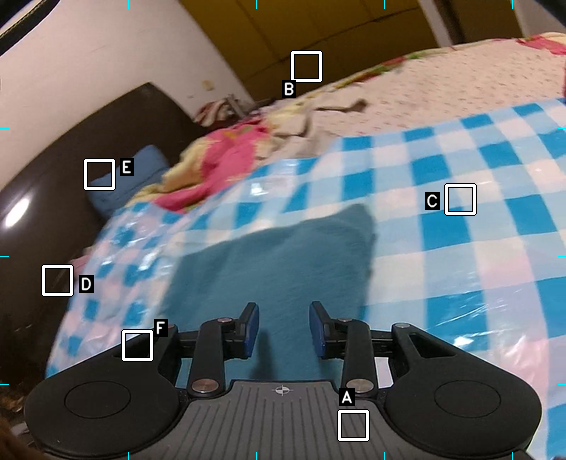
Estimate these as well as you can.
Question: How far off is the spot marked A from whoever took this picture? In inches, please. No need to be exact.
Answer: 2 in

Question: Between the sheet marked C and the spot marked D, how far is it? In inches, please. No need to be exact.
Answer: 42 in

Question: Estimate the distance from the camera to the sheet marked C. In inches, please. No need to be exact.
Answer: 10 in

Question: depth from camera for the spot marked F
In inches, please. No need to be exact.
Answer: 3 in

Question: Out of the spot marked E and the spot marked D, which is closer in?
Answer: The spot marked D

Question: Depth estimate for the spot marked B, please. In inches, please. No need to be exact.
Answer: 70 in

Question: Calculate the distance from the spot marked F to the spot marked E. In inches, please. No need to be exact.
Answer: 43 in

